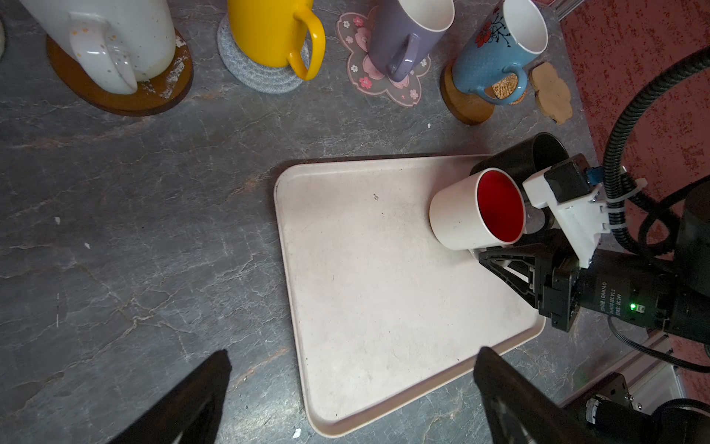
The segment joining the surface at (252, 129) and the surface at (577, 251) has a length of 13.9 inches.
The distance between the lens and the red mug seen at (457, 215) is 12.0 inches.
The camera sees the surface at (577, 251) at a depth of 9.4 inches.
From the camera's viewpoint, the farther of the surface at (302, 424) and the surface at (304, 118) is the surface at (304, 118).
